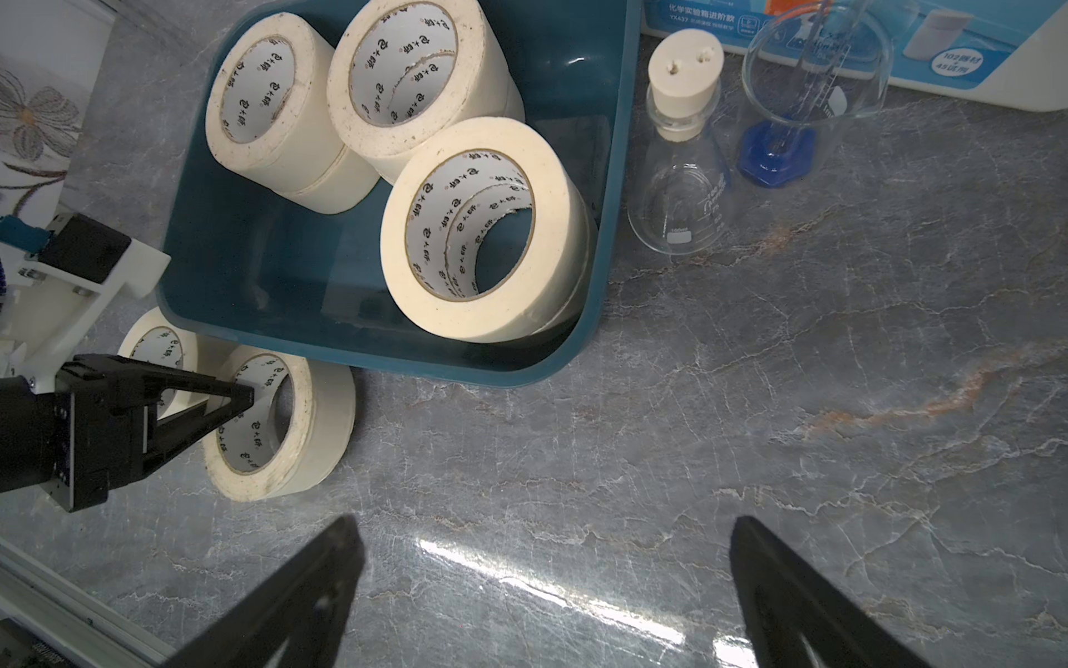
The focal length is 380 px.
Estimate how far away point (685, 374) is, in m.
0.230
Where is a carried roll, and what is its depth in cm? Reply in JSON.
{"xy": [265, 469], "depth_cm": 26.5}
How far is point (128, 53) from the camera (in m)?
0.529
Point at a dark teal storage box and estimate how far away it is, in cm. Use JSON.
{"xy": [272, 279], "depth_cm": 35.3}
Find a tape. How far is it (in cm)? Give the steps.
Location: (487, 170)
Opposite edges: (437, 135), (526, 336)
Span in pixels = sqrt((526 - 437)^2 + (336 - 135)^2) = 220 px
Physical span ≈ 12.0 cm
Depth = focal length * physical span / span in pixels = 380 * 12.0 / 220 = 20.7 cm
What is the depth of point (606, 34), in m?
0.258
